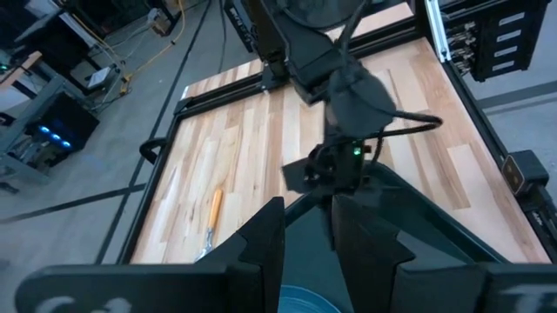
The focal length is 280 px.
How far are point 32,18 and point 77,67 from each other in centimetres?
90.5

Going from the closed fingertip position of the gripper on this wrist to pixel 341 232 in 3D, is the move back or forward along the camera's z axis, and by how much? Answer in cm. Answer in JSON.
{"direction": "back", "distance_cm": 1.8}

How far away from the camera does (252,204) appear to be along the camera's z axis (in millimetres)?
577

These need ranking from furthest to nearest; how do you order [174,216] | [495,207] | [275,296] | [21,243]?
[21,243]
[174,216]
[495,207]
[275,296]

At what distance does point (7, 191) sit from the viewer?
11.229ft

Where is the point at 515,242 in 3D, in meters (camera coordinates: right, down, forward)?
(0.301, 0.107, 0.358)

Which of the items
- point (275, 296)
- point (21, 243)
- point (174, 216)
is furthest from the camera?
point (21, 243)

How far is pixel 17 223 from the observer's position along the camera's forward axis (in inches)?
111.38

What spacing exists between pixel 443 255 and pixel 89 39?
5830mm

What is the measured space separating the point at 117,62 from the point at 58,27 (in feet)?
2.669

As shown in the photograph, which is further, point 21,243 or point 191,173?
point 21,243

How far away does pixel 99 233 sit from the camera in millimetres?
2164

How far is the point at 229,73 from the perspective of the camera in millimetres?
955

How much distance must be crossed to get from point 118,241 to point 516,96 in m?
2.586

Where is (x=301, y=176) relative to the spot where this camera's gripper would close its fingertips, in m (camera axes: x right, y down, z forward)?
(0.015, 0.003, 0.244)

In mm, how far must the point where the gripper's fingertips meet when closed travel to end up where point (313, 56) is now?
306

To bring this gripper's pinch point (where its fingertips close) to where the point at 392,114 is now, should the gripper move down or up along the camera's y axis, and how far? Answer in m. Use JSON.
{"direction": "up", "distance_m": 0.067}

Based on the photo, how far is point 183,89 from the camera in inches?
119.70

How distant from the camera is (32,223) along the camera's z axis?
2.704 m

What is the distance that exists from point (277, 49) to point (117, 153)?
2690 millimetres

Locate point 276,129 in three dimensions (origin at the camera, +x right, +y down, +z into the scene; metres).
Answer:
(-0.012, -0.073, 0.685)

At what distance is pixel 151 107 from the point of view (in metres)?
3.103

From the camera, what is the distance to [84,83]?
4073 mm

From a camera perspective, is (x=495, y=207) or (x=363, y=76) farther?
(x=495, y=207)

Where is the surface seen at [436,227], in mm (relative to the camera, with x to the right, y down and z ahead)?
(224, 98, 405)

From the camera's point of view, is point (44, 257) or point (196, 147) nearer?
point (196, 147)

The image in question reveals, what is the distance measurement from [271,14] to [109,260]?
215.4 cm
